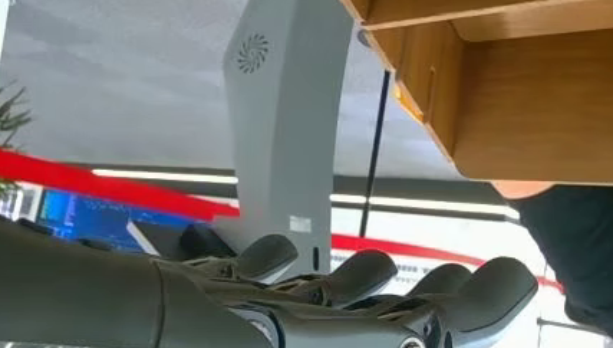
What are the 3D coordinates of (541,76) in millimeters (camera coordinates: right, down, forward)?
(99, -41, 253)

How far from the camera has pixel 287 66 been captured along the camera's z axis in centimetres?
133.9

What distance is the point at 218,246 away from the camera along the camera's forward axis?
129.4 cm

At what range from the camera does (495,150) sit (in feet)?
0.852

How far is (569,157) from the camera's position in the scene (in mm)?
238

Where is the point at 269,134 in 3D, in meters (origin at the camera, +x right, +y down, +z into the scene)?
(-0.077, -0.084, 1.308)

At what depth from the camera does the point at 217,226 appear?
134.5cm

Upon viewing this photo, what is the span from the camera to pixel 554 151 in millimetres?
242

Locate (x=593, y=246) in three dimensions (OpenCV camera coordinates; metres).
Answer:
(0.334, 0.084, 0.704)

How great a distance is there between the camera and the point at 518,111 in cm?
25.7

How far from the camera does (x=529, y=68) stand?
0.258 meters

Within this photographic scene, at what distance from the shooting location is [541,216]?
27.26 inches
